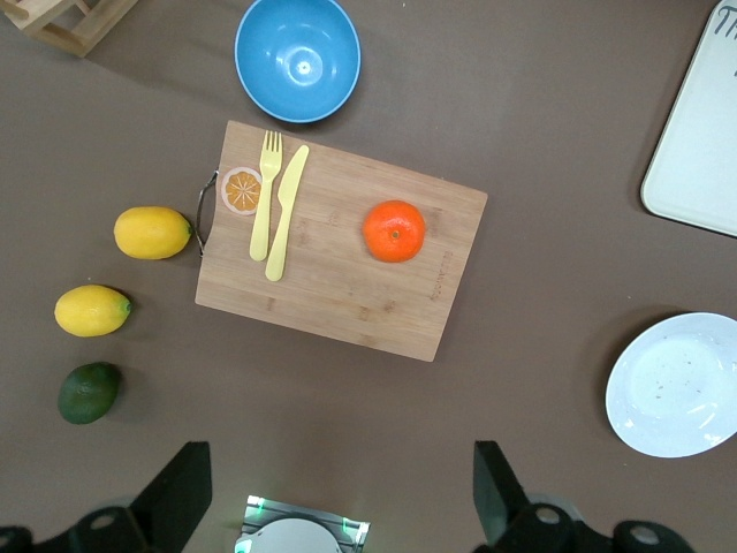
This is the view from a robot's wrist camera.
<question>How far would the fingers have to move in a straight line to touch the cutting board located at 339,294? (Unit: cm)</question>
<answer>42.8</answer>
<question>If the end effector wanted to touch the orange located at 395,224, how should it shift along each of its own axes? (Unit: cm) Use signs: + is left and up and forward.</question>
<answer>[-3.6, 9.6, 35.2]</answer>
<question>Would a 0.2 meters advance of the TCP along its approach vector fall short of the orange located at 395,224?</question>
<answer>Yes</answer>
